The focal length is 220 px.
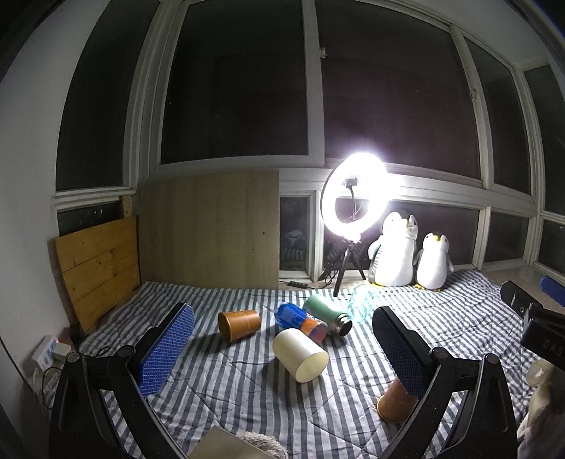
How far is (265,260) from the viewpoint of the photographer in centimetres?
73.9

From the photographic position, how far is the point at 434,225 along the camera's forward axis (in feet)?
2.724

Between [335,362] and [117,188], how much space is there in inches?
36.33

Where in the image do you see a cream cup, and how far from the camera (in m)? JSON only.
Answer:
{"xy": [300, 355], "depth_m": 0.347}

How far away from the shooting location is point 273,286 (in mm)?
740

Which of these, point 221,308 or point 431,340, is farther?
point 221,308

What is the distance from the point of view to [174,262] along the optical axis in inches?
29.49

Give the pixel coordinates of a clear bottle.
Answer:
(362, 307)

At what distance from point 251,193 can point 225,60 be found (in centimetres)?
63.0

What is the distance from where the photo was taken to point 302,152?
2.472ft

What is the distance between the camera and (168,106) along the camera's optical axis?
28.38 inches

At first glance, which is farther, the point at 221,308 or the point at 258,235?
the point at 258,235

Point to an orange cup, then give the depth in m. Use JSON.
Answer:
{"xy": [239, 325], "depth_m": 0.463}

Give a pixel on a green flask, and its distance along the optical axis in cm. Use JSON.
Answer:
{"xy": [328, 316], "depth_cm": 48.8}

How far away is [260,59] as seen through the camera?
0.667 meters

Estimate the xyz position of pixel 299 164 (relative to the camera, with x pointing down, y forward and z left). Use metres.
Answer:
(-0.276, 0.748, -0.059)

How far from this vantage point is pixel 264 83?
69.5 cm

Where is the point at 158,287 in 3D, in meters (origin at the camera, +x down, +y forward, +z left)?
(0.175, 0.709, 0.469)

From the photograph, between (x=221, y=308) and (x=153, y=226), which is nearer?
(x=221, y=308)

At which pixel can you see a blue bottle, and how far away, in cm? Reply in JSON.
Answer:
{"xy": [298, 318], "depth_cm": 47.8}

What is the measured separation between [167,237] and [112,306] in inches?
13.45

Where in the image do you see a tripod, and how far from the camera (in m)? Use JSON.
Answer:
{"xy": [342, 270], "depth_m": 0.734}

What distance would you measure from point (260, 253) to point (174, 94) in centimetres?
79.6
